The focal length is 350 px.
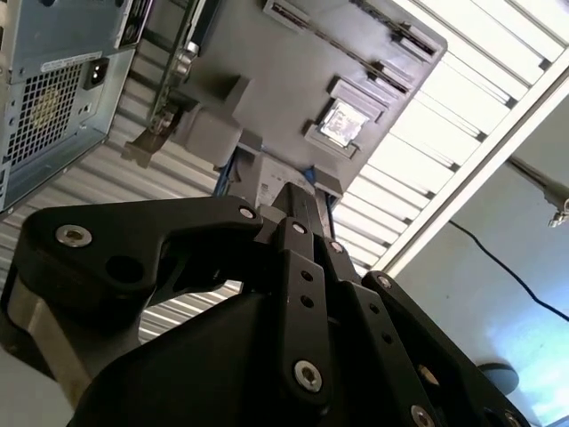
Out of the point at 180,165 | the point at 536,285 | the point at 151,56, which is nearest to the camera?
the point at 151,56

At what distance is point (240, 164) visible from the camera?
31.2 cm

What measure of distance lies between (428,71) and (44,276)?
1.119 feet

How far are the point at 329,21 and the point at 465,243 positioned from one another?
53.13 inches

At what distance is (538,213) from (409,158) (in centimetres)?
125.9

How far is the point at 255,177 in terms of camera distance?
1.009 feet

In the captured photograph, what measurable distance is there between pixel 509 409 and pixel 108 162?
0.396m

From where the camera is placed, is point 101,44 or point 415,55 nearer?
point 101,44

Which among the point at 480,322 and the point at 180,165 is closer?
the point at 180,165

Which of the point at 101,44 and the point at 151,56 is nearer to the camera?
the point at 101,44

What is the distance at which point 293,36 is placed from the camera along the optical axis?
0.306m

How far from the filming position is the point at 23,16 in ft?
0.516

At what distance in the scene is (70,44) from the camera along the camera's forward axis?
205mm

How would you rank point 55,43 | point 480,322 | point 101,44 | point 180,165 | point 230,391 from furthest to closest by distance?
1. point 480,322
2. point 180,165
3. point 101,44
4. point 55,43
5. point 230,391

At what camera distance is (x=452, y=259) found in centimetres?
146.6

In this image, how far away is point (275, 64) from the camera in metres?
0.318

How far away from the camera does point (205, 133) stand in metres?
0.212

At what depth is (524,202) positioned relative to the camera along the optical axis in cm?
129.0

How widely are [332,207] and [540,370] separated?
2222 mm

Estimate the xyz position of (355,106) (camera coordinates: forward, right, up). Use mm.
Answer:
(328, 67, 100)

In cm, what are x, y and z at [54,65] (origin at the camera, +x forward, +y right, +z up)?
(19.9, -13.1, 8.5)

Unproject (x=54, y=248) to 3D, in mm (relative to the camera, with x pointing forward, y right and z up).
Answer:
(65, -43, -7)

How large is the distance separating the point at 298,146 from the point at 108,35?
0.616ft
